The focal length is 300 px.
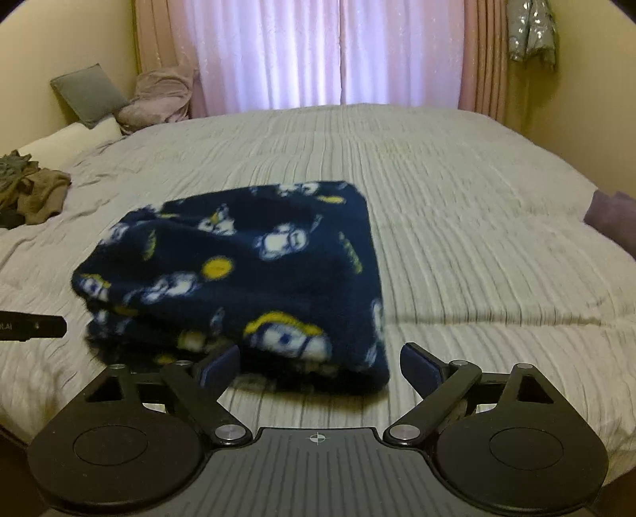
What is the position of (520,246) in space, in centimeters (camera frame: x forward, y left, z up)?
(35.6, -28.5, 4.5)

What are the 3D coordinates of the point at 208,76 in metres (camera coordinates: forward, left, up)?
(1.490, 0.720, 1.293)

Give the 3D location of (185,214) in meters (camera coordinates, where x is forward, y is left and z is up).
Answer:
(0.317, 0.158, 0.074)

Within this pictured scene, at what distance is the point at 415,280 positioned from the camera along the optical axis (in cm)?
31.0

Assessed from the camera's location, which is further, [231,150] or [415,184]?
[231,150]

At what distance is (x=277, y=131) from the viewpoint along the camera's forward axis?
89.7 cm

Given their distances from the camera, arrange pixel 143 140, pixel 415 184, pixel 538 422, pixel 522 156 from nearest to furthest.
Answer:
1. pixel 538 422
2. pixel 415 184
3. pixel 522 156
4. pixel 143 140

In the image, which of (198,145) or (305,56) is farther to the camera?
(305,56)

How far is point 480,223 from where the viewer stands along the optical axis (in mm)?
409

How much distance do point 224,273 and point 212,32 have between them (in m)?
1.991

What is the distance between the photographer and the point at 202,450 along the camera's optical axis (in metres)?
0.051

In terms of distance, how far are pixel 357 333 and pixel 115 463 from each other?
0.547 feet

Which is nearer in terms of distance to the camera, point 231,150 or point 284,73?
point 231,150

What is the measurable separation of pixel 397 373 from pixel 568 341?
194 mm

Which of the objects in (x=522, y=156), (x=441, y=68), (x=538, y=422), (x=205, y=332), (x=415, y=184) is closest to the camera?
(x=538, y=422)

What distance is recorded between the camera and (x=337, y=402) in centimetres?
20.4

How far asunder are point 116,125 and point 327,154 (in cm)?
132.0

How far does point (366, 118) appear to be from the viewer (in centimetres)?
100.4

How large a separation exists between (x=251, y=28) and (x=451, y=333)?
1.992m

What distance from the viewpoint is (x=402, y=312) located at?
0.278 meters

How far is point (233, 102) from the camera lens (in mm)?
1612

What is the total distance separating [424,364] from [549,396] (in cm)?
5.0

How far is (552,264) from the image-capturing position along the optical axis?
12.68 inches
